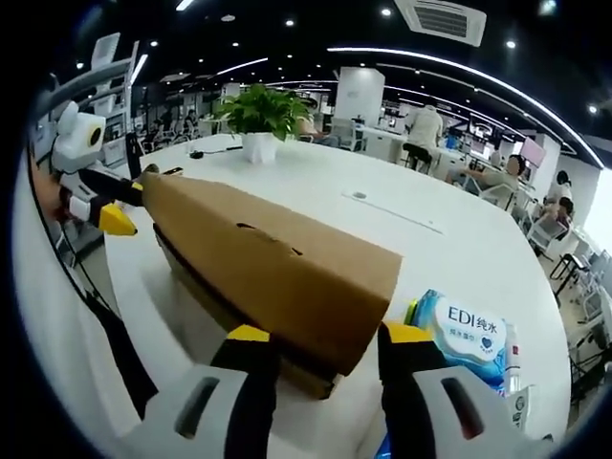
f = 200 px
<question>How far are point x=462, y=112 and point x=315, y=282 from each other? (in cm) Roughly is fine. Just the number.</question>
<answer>660</answer>
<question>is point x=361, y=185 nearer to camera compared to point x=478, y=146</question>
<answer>Yes.</answer>
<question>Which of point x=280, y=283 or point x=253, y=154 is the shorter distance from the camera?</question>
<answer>point x=280, y=283</answer>
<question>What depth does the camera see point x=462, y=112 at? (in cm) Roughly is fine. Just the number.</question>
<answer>395</answer>
